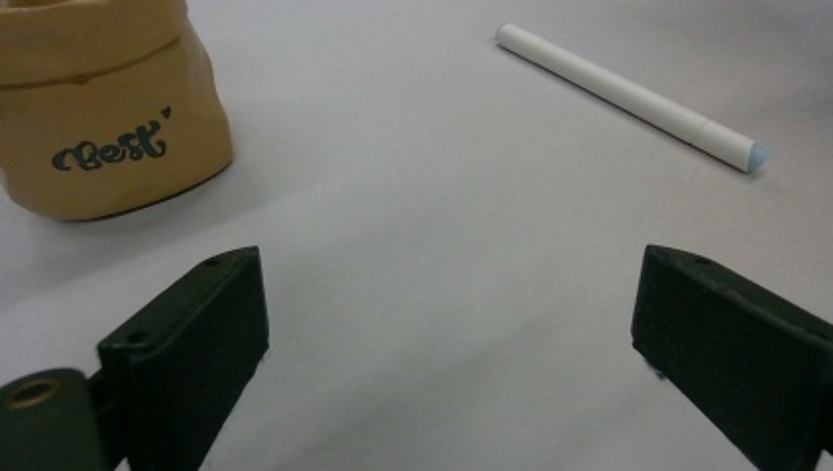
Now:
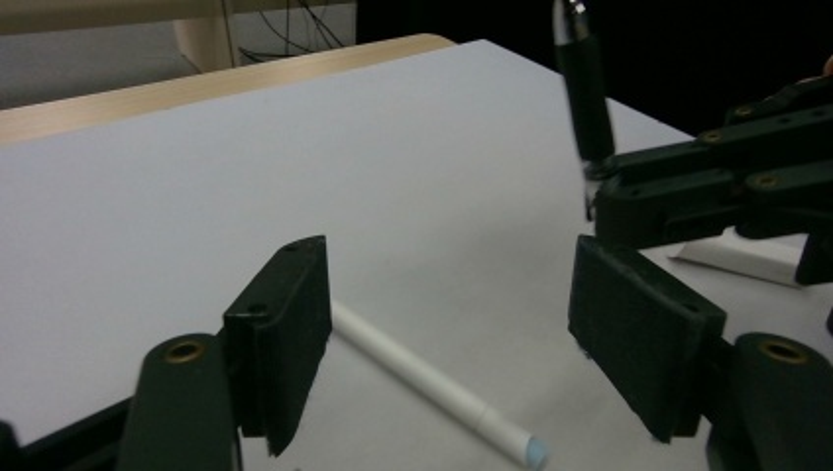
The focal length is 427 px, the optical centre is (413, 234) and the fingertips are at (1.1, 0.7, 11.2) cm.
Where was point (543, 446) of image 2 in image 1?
[766, 149]
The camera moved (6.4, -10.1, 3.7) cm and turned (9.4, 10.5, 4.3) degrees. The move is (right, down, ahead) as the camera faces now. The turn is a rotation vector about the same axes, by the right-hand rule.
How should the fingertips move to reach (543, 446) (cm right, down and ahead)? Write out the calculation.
Match in image 1: (766, 149)
Lens distortion: small
Without the rotation = (766, 149) rotated by (-9.4, -10.5, -4.3) degrees = (641, 206)
Shift in y = 206 - 446 = -240 px
Pixels from centre = 206 - 234 = -28 px
Depth = (focal length · move down - pixels from centre · move ahead) / shift = (427 · (-10.1) - (-28) · 3.7) / (-240) = (-4312.7 - (-103.6)) / (-240) = -4209.1 / (-240) = 17.5 cm
Right of the camera = (x - centre x) · depth / focal length = (543 - 413) · 17.5 / 427 = 5.3 cm
Down from the camera = (y - centre y) · depth / focal length = (446 - 234) · 17.5 / 427 = 8.7 cm
From the fingertips = (right, down, depth) - fingertips = (5.3, 8.7, 17.5) - (1.1, 0.7, 11.2) = (4.2, 8.0, 6.3) cm
Is that point where the fingertips would close? no
